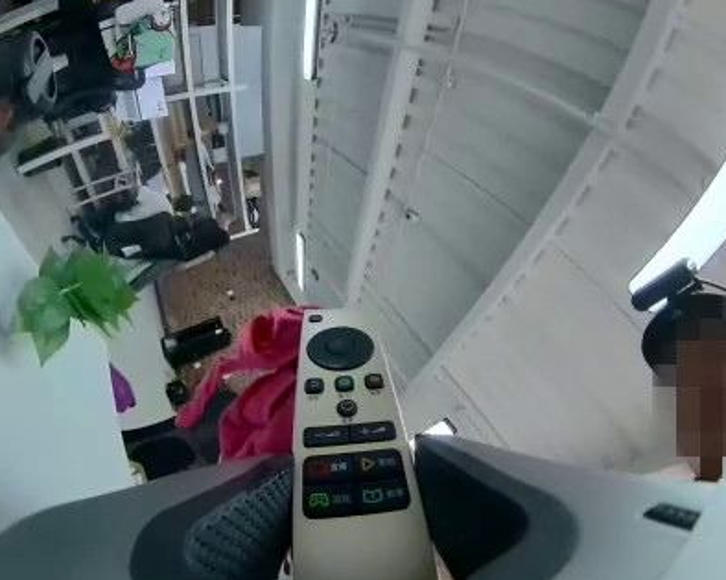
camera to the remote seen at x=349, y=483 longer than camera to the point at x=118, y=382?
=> no
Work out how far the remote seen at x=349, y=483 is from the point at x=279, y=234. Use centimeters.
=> about 512.7 cm
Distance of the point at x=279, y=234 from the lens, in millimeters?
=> about 4861 mm
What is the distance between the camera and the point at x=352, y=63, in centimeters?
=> about 240.7 cm
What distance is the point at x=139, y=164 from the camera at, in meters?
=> about 2.348 m
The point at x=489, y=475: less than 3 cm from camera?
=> no
